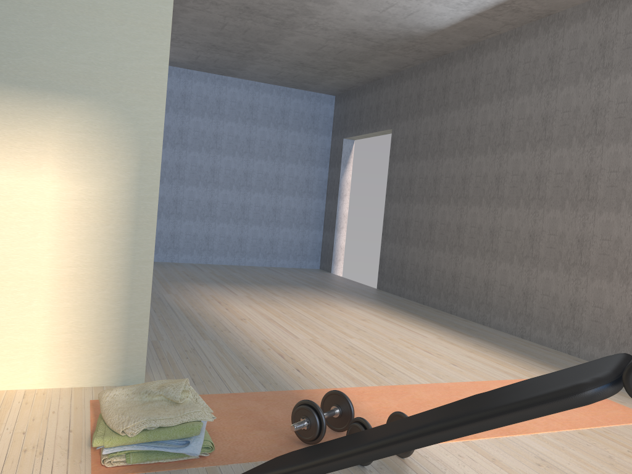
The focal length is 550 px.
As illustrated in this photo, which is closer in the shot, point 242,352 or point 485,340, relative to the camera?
point 242,352

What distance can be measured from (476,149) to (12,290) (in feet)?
14.2

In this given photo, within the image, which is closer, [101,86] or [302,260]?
[101,86]

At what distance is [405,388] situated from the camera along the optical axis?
9.94 ft

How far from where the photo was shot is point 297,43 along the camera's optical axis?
609cm

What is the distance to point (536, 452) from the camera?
2.33 m

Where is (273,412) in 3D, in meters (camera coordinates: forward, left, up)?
(2.50, 0.19, -0.80)

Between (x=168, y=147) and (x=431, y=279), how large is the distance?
164 inches

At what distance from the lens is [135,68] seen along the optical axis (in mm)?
2589

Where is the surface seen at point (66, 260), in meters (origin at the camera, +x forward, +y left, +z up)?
(2.54, 1.16, -0.11)

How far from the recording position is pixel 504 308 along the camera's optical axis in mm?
4926

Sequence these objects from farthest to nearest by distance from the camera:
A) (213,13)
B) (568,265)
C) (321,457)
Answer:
1. (213,13)
2. (568,265)
3. (321,457)

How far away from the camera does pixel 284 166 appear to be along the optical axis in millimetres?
8441

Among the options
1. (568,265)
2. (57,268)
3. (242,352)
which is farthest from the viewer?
(568,265)

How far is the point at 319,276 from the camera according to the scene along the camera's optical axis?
7.78m

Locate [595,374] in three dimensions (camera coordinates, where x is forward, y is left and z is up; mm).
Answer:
(1043, -532, -262)

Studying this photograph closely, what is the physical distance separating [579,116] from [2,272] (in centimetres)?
410

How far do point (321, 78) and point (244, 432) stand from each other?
6.16 meters

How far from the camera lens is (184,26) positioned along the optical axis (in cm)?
586

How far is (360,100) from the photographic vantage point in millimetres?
7859

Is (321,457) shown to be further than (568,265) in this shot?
No

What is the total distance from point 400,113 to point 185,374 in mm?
4821

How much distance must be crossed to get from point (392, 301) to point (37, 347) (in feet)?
13.7
